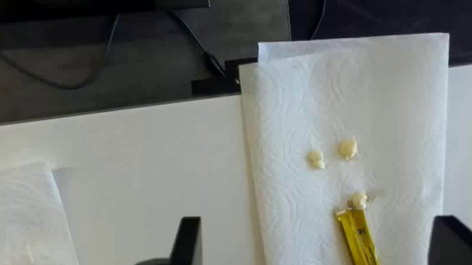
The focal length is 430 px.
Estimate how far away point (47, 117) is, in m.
0.333
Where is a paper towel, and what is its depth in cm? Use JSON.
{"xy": [363, 92], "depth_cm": 36.8}
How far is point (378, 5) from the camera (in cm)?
122.4
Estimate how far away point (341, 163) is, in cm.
37.9
